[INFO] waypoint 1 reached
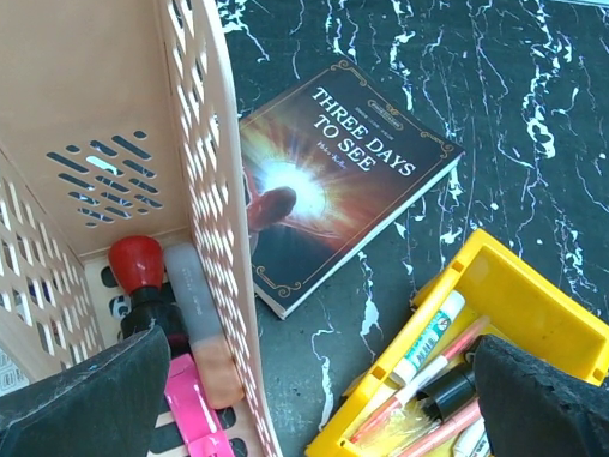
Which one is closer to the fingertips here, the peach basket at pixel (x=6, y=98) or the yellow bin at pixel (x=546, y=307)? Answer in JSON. {"value": "peach basket"}
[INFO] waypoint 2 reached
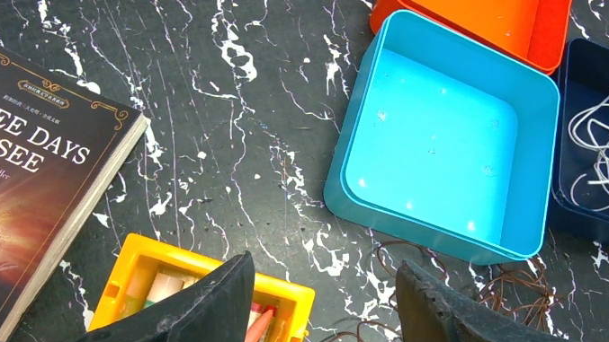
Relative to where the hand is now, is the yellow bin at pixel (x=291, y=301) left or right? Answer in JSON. {"value": "left"}
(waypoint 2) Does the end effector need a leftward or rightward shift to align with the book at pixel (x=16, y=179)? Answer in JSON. {"value": "left"}
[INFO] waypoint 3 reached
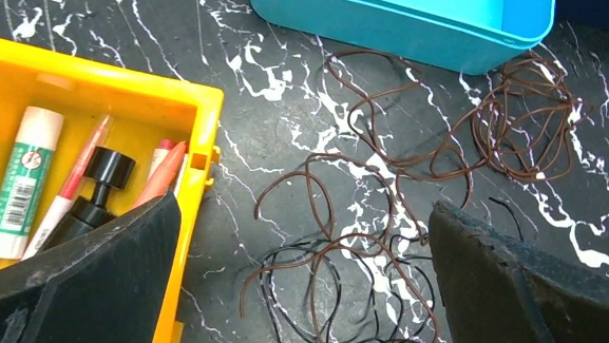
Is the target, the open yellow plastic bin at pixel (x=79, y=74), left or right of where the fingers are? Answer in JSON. {"value": "left"}
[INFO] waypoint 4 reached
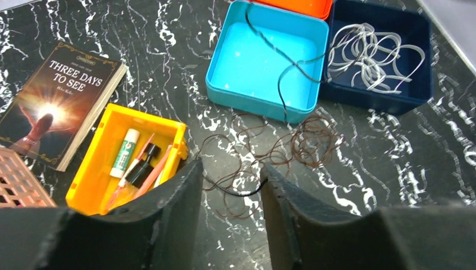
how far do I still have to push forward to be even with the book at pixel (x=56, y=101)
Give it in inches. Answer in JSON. {"value_in": 9.1}
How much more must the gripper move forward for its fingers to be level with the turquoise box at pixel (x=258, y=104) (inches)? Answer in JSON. {"value_in": 8.5}
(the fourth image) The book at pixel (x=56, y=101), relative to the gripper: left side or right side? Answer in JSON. {"value": "left"}
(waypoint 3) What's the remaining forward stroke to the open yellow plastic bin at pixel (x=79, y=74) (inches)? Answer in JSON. {"value_in": 2.8}
